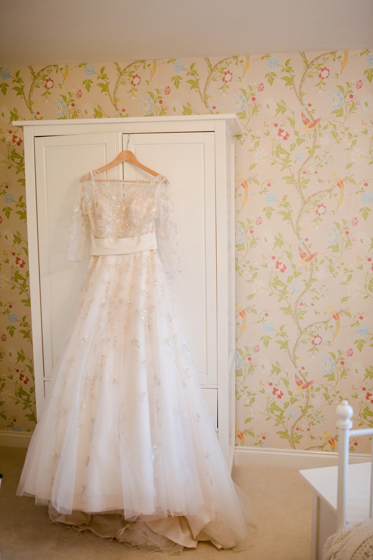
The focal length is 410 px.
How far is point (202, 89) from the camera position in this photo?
8.57ft

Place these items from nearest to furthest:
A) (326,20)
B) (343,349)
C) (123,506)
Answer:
(123,506), (326,20), (343,349)

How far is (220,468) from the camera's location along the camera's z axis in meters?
2.00

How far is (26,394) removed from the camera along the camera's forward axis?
299 centimetres

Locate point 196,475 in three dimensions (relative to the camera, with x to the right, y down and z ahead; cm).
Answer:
(5, 90, 189)

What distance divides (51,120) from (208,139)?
35.5 inches

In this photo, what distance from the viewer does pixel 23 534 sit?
2.08m

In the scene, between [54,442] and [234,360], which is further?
[234,360]

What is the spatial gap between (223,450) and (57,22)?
96.1 inches

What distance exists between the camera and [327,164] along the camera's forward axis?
8.37 feet

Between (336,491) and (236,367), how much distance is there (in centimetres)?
137

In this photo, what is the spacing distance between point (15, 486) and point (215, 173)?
2237 mm

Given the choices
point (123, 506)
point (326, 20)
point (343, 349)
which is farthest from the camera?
point (343, 349)

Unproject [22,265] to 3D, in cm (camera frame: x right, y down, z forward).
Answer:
(-117, -10, 291)

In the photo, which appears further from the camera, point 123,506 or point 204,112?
point 204,112

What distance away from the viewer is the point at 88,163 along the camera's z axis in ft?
7.29

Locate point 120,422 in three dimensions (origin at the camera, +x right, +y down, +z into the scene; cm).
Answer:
(-30, 65, 186)

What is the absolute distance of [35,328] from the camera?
2328 mm

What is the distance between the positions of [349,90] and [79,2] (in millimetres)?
1613

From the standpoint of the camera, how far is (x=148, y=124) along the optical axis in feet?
7.14

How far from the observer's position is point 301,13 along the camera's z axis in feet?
6.76

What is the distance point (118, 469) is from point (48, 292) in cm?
103
